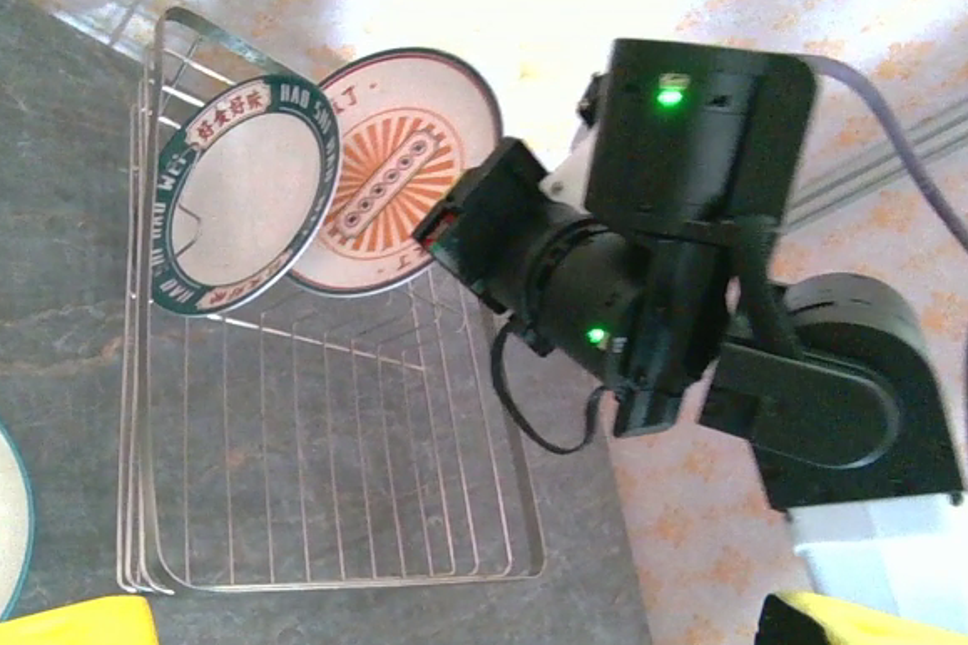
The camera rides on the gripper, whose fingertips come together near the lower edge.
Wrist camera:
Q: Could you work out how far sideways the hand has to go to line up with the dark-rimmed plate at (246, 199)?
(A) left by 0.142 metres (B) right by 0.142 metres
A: (A) left by 0.142 metres
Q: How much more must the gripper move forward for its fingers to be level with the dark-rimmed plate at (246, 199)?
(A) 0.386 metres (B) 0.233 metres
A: (A) 0.386 metres
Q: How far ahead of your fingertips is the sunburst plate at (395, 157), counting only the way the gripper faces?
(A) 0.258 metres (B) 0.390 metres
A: (B) 0.390 metres
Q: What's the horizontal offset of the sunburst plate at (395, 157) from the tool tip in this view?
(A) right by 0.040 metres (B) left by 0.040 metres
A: (B) left by 0.040 metres
